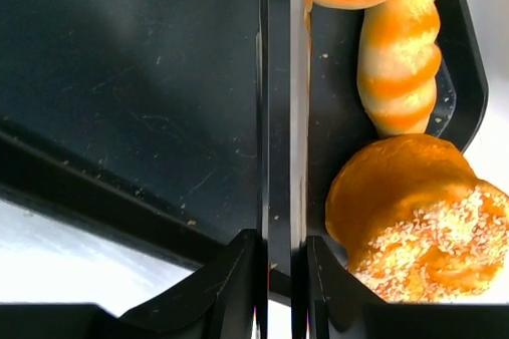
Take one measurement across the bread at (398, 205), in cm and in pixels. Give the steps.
Real size ~ 12.8 cm
Opposite edges: (350, 161), (487, 287)
Size in the image = sqrt((487 - 350)**2 + (287 - 161)**2) = 186 px
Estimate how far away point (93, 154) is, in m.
0.173
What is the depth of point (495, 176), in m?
0.451
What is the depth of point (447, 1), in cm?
25.8
